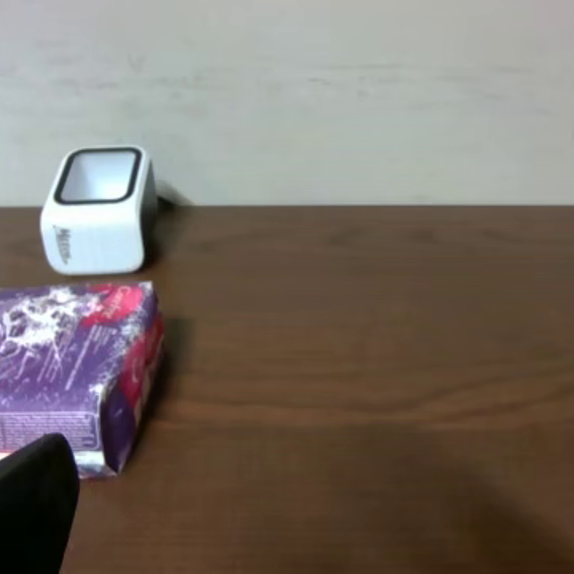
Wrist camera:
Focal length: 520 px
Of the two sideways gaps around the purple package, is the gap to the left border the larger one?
no
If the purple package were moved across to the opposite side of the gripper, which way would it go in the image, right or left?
right
